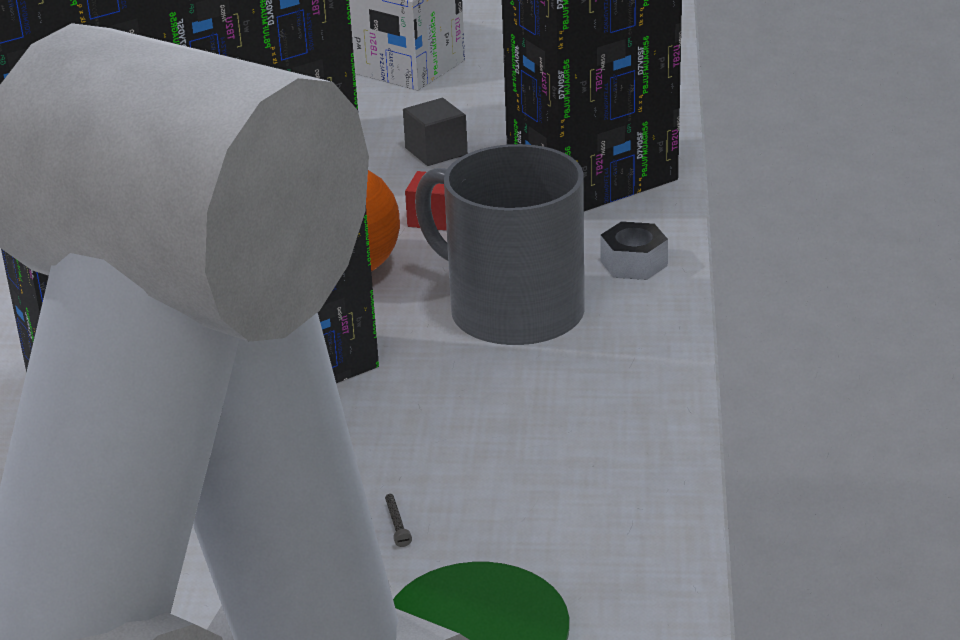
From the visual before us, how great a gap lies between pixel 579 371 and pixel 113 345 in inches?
24.56

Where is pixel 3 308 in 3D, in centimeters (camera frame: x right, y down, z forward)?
(-30.8, -0.7, 120.1)

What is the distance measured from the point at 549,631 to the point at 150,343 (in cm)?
44.7

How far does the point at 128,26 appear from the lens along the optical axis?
0.93m

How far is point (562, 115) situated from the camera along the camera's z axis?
48.39 inches

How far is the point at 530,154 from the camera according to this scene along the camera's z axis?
1160 millimetres

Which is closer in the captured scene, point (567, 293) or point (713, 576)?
point (713, 576)

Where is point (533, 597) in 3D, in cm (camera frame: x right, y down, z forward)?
(2.7, 14.0, 93.8)

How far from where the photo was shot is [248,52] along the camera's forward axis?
97.7 cm

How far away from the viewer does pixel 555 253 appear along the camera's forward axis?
1114 millimetres

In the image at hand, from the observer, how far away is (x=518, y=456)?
104.5 centimetres

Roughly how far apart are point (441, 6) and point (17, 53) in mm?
585

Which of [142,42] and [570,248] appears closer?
[142,42]

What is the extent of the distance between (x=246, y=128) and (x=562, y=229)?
0.63 m

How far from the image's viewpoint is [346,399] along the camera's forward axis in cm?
109.9

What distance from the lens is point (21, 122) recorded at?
51.2cm

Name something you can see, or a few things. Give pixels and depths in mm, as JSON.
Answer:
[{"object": "nut", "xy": [634, 250], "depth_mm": 1192}, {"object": "mug", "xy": [510, 249], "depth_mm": 1105}]

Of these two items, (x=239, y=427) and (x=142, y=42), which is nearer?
(x=142, y=42)
